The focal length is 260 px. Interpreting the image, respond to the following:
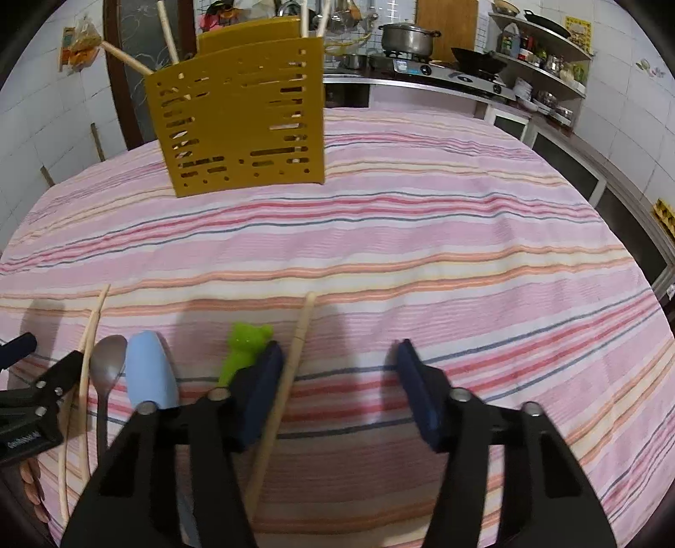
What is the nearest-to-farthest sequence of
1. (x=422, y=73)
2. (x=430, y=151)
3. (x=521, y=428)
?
(x=521, y=428), (x=430, y=151), (x=422, y=73)

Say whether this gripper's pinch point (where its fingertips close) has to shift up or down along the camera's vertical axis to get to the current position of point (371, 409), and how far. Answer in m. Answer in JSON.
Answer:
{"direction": "down", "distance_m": 0.022}

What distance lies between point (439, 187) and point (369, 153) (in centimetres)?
8.8

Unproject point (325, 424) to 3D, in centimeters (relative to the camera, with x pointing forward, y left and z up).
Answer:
(9.9, 0.6, -6.4)

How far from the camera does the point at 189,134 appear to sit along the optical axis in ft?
0.560

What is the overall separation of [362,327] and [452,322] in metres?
0.050

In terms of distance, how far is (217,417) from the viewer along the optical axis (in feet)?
0.207

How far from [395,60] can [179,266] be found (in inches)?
43.92

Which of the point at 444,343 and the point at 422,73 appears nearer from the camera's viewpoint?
the point at 444,343

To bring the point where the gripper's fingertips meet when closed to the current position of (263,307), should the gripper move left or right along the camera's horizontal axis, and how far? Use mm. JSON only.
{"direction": "left", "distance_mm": 42}

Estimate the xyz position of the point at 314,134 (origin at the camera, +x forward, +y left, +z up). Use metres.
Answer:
(0.188, 0.020, 0.115)

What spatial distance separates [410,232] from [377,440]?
135mm

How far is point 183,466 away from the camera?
79mm

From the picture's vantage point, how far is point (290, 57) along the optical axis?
0.447ft

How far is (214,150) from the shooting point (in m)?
0.187

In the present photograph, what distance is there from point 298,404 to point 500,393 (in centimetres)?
10.1

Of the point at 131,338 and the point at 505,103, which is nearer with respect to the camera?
the point at 131,338

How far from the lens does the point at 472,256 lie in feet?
0.529

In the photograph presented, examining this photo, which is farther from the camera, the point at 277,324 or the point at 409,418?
the point at 277,324

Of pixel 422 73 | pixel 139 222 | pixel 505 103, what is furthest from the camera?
pixel 505 103

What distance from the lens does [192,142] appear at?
0.177 meters

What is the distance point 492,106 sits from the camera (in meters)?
0.866

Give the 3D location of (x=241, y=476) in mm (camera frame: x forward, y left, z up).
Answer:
(81, 42, -85)

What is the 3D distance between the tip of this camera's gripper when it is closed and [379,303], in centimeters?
3.2

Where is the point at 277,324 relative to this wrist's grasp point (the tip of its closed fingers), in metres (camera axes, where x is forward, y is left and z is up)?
(0.002, 0.033, 0.012)

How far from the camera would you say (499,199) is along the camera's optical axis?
205 mm
